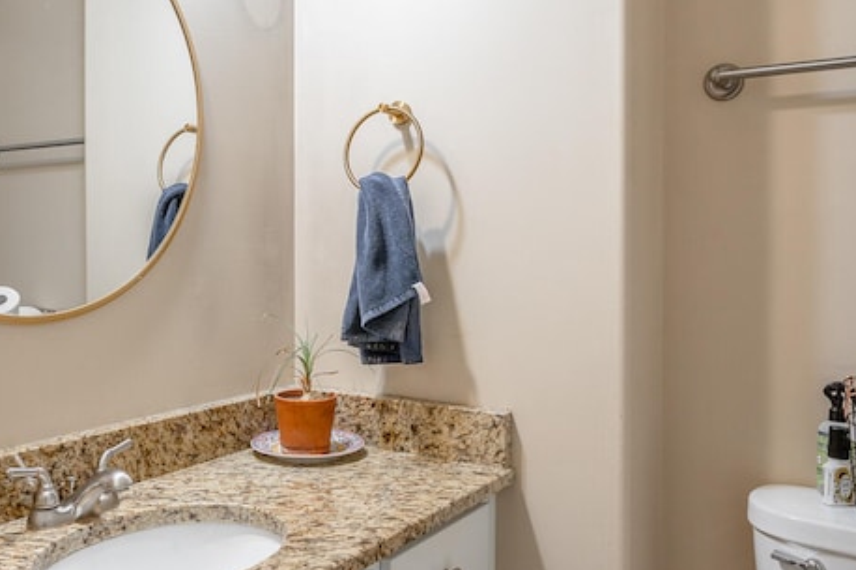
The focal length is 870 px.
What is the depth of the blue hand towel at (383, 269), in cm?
158.9
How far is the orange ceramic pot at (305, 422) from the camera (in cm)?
158.6
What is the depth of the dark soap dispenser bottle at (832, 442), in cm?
142.1
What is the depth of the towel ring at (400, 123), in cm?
169.7
